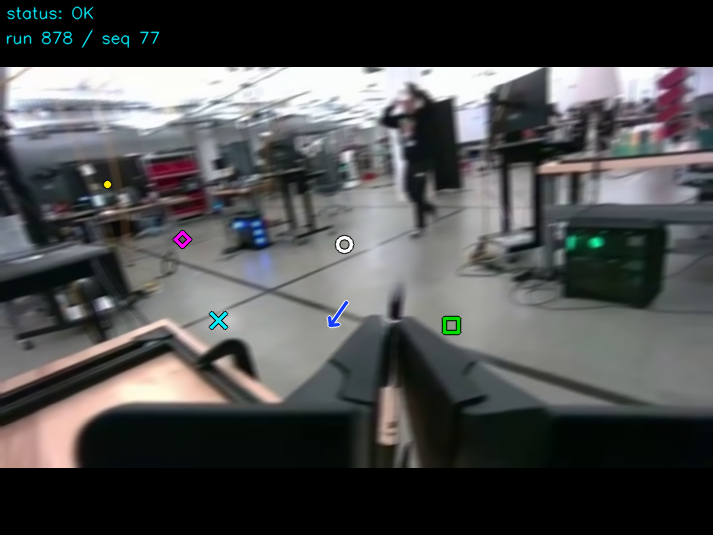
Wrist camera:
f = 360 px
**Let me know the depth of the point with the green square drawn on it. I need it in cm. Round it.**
236

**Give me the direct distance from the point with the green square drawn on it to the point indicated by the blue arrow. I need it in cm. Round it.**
84

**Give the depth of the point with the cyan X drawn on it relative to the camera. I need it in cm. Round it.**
292

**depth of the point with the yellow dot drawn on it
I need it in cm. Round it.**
566

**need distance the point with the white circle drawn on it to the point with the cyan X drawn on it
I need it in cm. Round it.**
204

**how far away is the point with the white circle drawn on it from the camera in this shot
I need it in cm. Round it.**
456

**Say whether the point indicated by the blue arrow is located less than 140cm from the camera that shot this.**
Nope.

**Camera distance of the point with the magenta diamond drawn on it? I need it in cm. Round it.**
613

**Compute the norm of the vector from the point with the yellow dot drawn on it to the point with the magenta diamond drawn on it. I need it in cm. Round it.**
135

